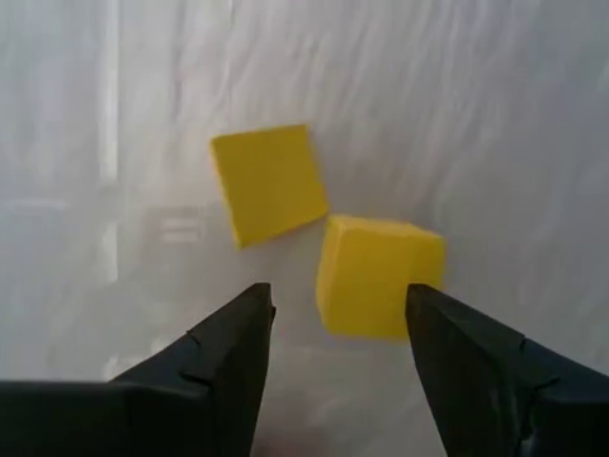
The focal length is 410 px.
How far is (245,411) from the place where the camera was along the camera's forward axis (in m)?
0.080

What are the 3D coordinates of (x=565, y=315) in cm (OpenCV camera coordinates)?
(9.1, 3.0, 14.6)

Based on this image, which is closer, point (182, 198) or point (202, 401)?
point (202, 401)

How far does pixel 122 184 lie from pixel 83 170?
0.013 m

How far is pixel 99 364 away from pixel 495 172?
0.478 ft

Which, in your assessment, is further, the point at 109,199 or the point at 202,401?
the point at 109,199

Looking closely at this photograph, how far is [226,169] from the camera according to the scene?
11.8 centimetres

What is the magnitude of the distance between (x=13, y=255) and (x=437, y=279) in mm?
129

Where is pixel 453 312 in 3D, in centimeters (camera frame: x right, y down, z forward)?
(3.1, 1.7, 8.5)

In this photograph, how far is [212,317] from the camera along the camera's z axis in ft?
0.269

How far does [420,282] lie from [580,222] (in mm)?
71

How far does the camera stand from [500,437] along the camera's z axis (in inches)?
2.54

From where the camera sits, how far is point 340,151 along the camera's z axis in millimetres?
131

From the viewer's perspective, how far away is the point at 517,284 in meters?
0.143

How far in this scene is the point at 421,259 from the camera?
11.1 cm

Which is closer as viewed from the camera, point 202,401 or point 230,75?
point 202,401

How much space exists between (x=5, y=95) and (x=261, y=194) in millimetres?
82

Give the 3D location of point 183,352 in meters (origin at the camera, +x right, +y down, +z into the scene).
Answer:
(-0.020, 0.021, 0.068)

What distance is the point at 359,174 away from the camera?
132 mm

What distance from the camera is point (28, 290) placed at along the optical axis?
128 mm

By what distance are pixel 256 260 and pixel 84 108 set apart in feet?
0.231
